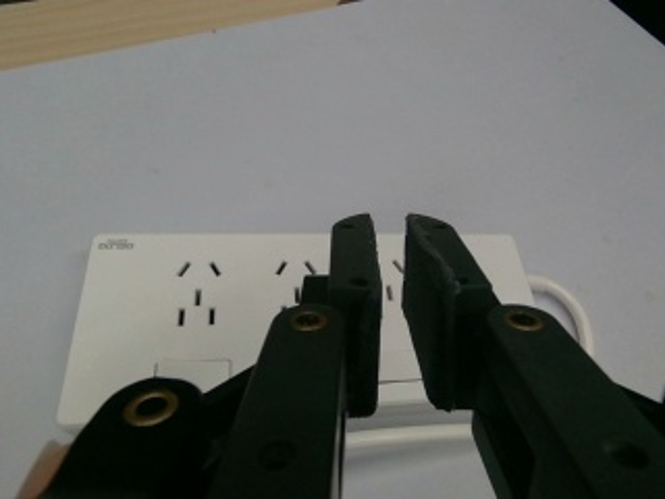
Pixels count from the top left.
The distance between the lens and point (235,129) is 283 mm.
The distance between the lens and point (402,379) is 191 mm.
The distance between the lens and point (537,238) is 265 mm.
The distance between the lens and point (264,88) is 305 mm.
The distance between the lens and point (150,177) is 259 mm.
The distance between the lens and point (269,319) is 199 mm.
